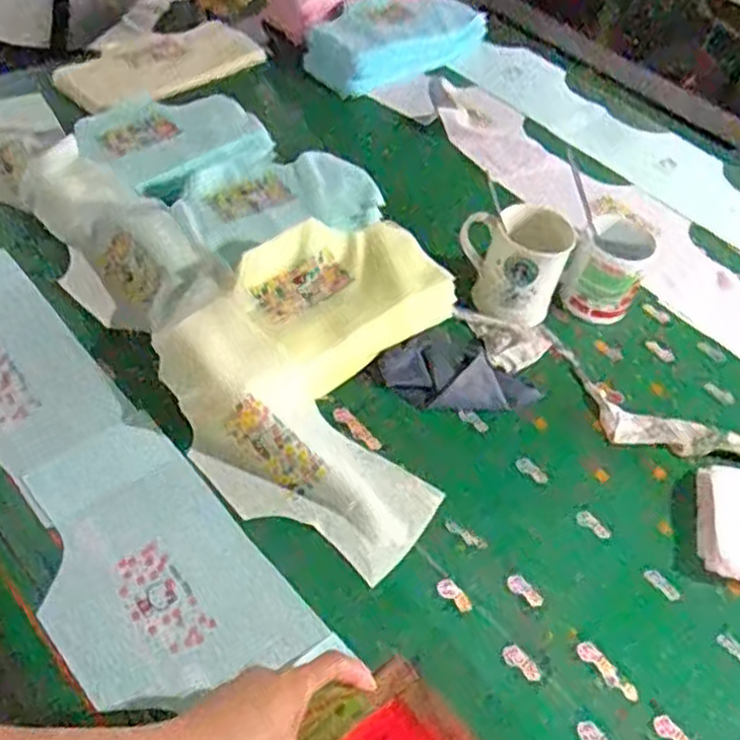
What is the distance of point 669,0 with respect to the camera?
1545 mm

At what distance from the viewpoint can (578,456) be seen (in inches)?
29.91

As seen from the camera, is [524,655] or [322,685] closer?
[322,685]

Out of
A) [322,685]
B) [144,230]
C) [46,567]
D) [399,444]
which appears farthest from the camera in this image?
[144,230]

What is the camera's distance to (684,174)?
1.10 meters

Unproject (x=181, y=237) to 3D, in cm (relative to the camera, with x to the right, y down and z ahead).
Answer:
(-19.7, -13.8, 81.1)

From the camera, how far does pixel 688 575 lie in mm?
686

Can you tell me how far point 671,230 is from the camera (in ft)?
3.33

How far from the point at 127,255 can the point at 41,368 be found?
154 mm

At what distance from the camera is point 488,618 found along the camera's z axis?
0.65 meters

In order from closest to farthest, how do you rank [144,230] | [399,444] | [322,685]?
1. [322,685]
2. [399,444]
3. [144,230]

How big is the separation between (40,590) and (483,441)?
0.41m

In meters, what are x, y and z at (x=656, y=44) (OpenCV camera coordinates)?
(0.593, -0.675, 1.603)

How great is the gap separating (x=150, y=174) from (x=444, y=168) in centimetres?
39.4

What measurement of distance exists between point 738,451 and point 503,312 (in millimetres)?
276

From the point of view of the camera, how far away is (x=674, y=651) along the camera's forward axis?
0.65 metres

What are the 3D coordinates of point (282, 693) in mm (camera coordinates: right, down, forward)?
(-54, 200, 477)

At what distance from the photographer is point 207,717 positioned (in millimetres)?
443

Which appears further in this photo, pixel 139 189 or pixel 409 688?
pixel 139 189

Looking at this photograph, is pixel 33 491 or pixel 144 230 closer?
pixel 33 491

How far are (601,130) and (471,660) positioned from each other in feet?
2.79

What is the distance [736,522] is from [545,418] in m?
0.20

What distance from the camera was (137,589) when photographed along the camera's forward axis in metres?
0.61
